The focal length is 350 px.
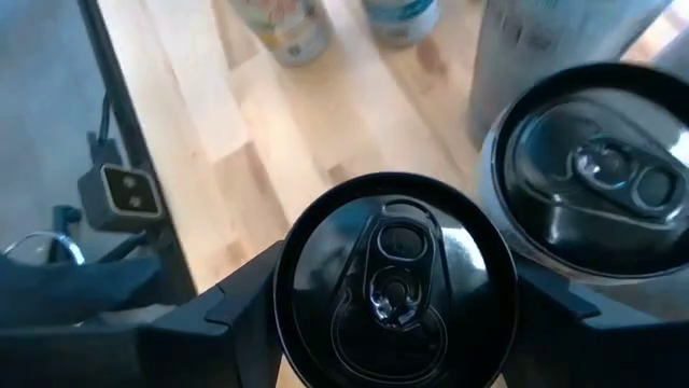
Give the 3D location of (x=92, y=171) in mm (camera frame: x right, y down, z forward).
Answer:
(-195, -16, 260)

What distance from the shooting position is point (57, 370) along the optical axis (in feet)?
0.12

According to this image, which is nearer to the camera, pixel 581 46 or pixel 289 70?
pixel 581 46

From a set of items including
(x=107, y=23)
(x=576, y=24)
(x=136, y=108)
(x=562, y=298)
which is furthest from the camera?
(x=107, y=23)

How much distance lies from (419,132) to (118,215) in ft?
0.75

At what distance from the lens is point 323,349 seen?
0.07m

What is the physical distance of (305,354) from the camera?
6.4cm

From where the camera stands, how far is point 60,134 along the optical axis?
4.555 ft

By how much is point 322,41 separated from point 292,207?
13.5 centimetres

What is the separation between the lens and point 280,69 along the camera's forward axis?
0.30 metres

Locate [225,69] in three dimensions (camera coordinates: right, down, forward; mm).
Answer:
(-112, -111, 310)

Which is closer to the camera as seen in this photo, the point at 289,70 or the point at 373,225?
the point at 373,225

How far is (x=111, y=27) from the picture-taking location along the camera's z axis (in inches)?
14.00

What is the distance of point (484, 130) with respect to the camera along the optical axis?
0.21 m

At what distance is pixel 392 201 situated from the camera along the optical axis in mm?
83

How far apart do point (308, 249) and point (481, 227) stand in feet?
0.13

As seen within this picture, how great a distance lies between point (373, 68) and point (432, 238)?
224 mm

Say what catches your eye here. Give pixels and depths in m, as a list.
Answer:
- can (393, 274): 0.076 m
